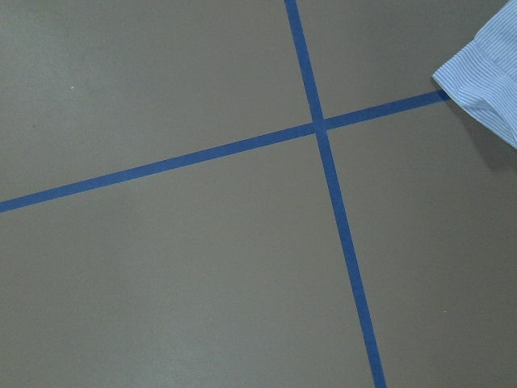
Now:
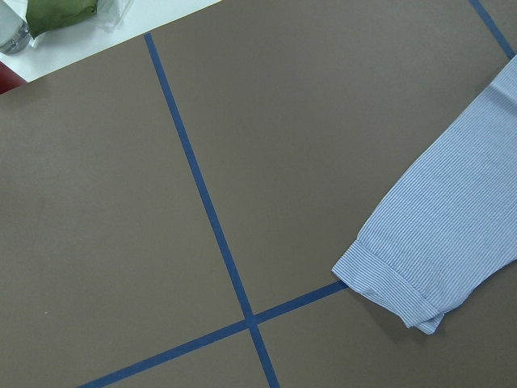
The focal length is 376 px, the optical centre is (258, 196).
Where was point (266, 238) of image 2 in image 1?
[355, 25]
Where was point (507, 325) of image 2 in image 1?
out of view
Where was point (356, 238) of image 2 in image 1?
[474, 39]
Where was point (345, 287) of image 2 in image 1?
[445, 99]
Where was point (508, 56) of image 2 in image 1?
out of view
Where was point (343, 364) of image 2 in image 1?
[423, 187]
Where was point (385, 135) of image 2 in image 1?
out of view
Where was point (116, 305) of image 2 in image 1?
[158, 89]
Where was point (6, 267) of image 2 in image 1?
[26, 29]
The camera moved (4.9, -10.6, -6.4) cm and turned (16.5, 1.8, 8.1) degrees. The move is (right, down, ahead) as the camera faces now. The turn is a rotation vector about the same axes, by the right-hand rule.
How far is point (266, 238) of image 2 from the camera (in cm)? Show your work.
Same point in image 1: (355, 25)
Lens distortion: small
Corrected for the turn = (355, 25) rotated by (-16.5, -1.8, -8.1) degrees = (319, 134)
Disparity in y = 134 − 238 = -104 px
Pixels from centre = 134 − 196 = -62 px
Depth = (focal length × move down − pixels from centre × move ahead) / disparity = (376 × (-10.6) − (-62) × (-6.4)) / (-104) = (-3985.6 − 396.8) / (-104) = -4382.4 / (-104) = 42.1 cm
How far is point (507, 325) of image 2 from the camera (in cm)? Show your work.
Same point in image 1: out of view, so can't triangulate
Estimated depth ≈ 37.6 cm
